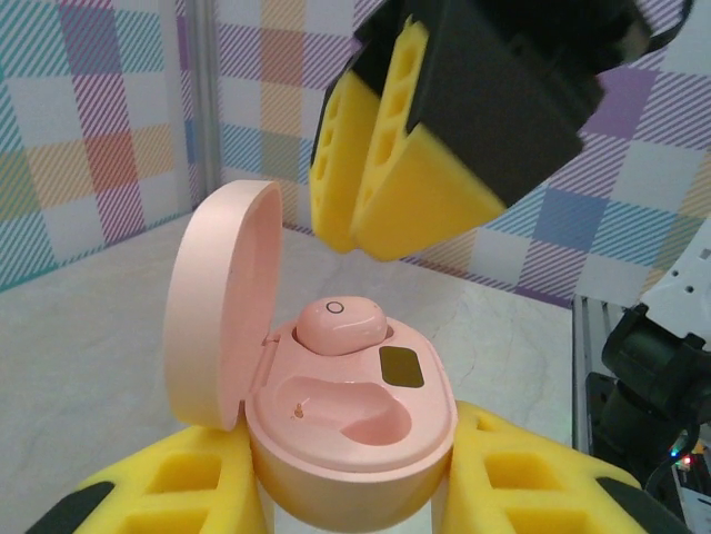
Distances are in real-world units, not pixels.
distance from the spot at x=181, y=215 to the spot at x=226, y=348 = 89.7 cm
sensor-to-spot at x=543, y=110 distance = 11.5 cm
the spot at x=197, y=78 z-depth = 82.0 cm
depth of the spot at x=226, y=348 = 6.7 cm
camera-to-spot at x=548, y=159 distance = 11.8 cm
